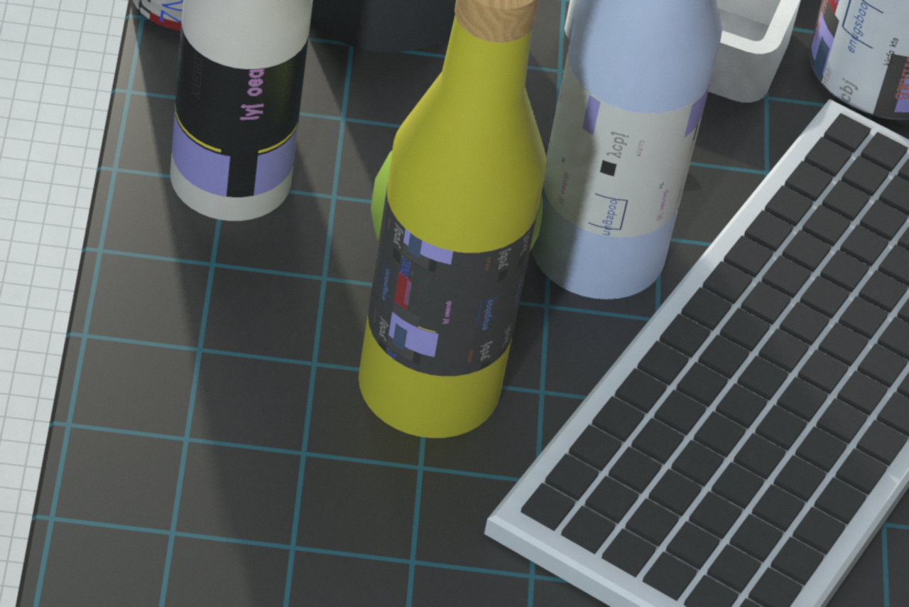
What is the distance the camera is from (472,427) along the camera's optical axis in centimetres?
133.2

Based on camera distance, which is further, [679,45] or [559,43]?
[559,43]

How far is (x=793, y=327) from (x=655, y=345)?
0.063 metres

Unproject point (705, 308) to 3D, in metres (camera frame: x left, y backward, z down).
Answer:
(-0.107, -1.370, 0.002)

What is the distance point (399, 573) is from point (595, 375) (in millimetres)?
138

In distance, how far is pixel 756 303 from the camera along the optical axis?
1376 mm

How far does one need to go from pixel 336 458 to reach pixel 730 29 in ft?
1.063

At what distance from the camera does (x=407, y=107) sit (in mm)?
1452

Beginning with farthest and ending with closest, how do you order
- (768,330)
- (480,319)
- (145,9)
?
1. (145,9)
2. (768,330)
3. (480,319)

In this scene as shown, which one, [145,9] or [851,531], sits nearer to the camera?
[851,531]

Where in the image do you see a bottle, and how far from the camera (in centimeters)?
(456,231), 123.3 centimeters

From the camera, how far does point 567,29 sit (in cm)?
149.2

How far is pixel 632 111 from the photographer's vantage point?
4.276 ft

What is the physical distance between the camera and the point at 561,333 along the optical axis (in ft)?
4.507

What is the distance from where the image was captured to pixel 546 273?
1394mm

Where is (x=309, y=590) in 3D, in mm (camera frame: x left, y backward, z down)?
(57, -1270, 113)

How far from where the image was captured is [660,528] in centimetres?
128.9

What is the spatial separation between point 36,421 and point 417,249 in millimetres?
1172
